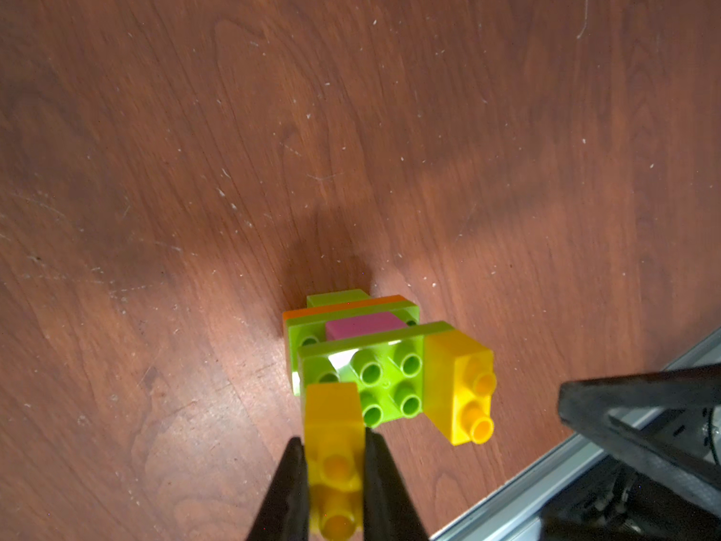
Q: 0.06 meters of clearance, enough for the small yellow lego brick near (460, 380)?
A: Yep
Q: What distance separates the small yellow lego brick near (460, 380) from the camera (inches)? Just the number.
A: 4
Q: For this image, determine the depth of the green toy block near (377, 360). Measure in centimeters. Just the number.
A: 12
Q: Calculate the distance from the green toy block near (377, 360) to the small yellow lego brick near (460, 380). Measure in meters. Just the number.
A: 0.03
